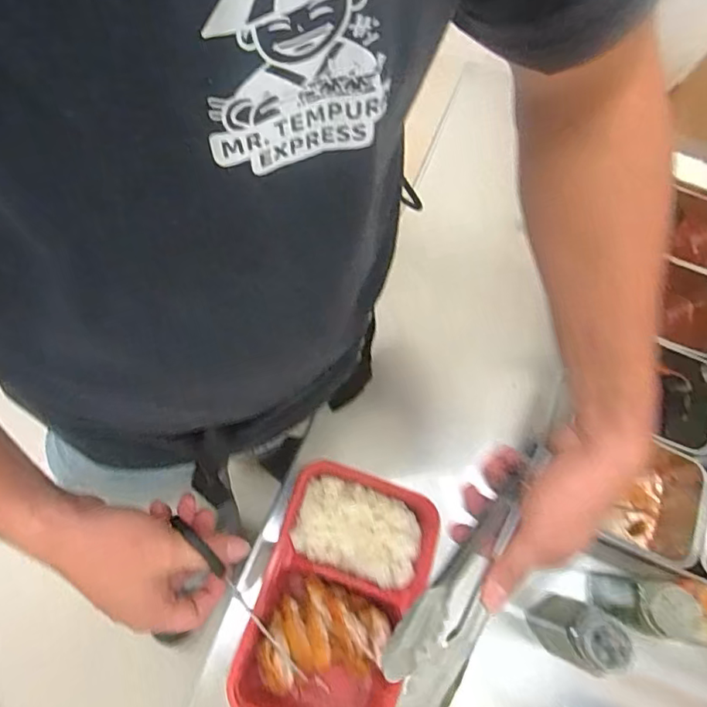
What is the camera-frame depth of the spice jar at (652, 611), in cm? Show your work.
Edges: (588, 596), (704, 616)
Real size across the view: about 10.1 cm
Apparent size = sqrt((704 - 588)^2 + (616 - 596)^2) = 118 px
Focal length: about 530 px
Depth = focal length * real size / apparent size = 530 * 10.1 / 118 = 45.4 cm
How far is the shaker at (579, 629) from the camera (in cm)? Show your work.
Edges: (525, 610), (630, 662)
Real size across the view: about 10.1 cm
Apparent size = sqrt((630 - 525)^2 + (662 - 610)^2) = 117 px
Depth = focal length * real size / apparent size = 530 * 10.1 / 117 = 45.8 cm
